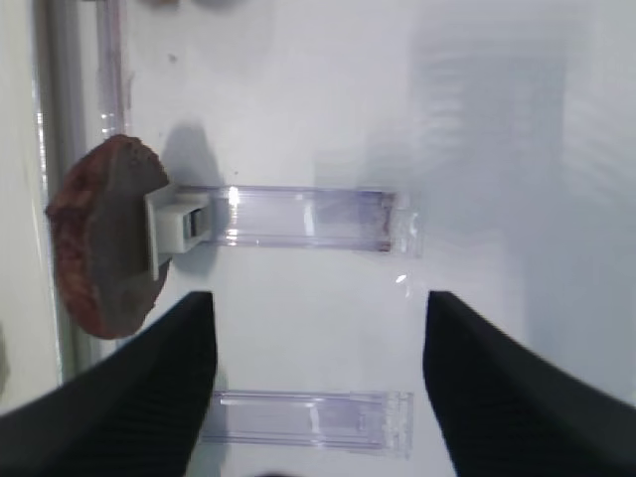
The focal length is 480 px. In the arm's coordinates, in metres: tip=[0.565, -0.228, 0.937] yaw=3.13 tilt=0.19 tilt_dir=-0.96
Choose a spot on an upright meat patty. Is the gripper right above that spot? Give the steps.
Upright meat patty: pixel (103, 238)
Going straight down, the gripper lands at: (347, 208)
Error right in the image ≈ -0.093 m
Error up in the image ≈ 0.001 m
Image right, in the arm's axes = (cos(yaw), sin(yaw)) = (cos(3.13), sin(3.13)) = (-1.000, 0.012)
Image up, in the arm's axes = (-sin(yaw), cos(yaw)) = (-0.012, -1.000)
Move = error right × image right + error up × image up = -0.093 × (-1.000, 0.012) + 0.001 × (-0.012, -1.000) = (0.093, -0.002) m
Target = tip + move = (0.565, -0.228) + (0.093, -0.002) = (0.658, -0.230) m
Distance to move = √(0.093² + (-0.002)²) = 0.093 m
Lined up (within 0.02 m)? 0.093 ≥ 0.02, so no
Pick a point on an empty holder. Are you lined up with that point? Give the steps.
Empty holder: pixel (308, 421)
Going straight down, the gripper lands at: (347, 208)
Error right in the image ≈ -0.020 m
Error up in the image ≈ -0.136 m
Image right, in the arm's axes = (cos(yaw), sin(yaw)) = (cos(3.13), sin(3.13)) = (-1.000, 0.012)
Image up, in the arm's axes = (-sin(yaw), cos(yaw)) = (-0.012, -1.000)
Move = error right × image right + error up × image up = -0.020 × (-1.000, 0.012) + (-0.136) × (-0.012, -1.000) = (0.022, 0.136) m
Target = tip + move = (0.565, -0.228) + (0.022, 0.136) = (0.587, -0.092) m
Distance to move = √(0.022² + 0.136²) = 0.138 m
Lined up (within 0.02 m)? 0.138 ≥ 0.02, so no
